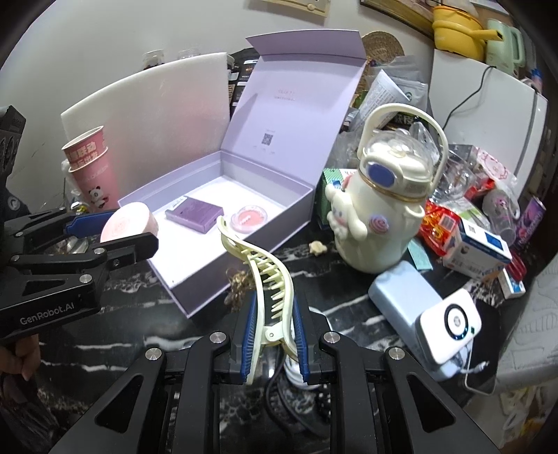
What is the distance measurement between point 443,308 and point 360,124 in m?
0.390

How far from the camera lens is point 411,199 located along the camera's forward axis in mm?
171

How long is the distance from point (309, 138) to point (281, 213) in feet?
0.412

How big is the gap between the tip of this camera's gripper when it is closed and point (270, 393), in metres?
0.113

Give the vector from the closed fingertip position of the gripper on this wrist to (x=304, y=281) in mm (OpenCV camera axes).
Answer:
(35, 15, 125)

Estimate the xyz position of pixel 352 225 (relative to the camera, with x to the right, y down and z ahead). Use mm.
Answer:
(73, -12, 194)

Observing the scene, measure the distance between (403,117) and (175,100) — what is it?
0.467 m

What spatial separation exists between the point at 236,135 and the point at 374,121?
26.3 cm

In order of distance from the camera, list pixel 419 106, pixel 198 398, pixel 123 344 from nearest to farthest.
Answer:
1. pixel 198 398
2. pixel 123 344
3. pixel 419 106

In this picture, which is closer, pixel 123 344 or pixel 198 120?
pixel 123 344

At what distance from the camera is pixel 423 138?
241mm

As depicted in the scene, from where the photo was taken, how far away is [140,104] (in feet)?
0.868

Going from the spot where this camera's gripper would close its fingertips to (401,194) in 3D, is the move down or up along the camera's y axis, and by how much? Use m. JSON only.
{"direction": "up", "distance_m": 0.077}

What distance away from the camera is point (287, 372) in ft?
0.542

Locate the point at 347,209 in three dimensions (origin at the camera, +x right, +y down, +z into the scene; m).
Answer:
(0.072, -0.029, 0.206)

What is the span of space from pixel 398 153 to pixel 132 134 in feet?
1.344

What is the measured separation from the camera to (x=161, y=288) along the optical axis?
24.1 centimetres

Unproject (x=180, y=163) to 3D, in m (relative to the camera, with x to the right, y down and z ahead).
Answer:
(-0.185, -0.146, 0.374)

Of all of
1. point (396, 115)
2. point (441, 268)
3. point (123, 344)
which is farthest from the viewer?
point (396, 115)

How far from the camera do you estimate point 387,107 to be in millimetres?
165

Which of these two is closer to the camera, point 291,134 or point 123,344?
point 123,344

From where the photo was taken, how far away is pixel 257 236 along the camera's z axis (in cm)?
24.3

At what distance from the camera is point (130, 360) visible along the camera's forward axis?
0.170m

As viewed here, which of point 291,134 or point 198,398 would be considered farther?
point 291,134

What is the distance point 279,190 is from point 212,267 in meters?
0.183

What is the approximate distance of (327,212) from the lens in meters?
0.293

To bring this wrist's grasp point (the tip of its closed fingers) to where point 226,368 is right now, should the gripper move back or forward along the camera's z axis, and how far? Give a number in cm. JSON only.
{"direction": "back", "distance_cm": 6.7}
